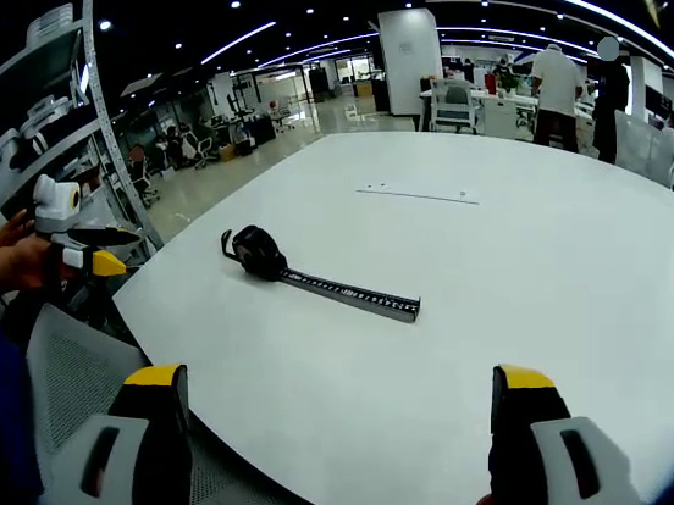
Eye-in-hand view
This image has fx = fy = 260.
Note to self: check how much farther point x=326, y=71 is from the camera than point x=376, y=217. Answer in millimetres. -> ~4896 millimeters
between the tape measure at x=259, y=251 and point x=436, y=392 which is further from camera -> the tape measure at x=259, y=251
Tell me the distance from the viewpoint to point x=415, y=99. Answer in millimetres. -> ~4478 millimeters
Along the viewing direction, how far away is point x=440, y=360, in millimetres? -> ~264 millimeters
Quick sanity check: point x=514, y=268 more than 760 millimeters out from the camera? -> no
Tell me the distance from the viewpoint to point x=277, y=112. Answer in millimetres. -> ~5384 millimeters
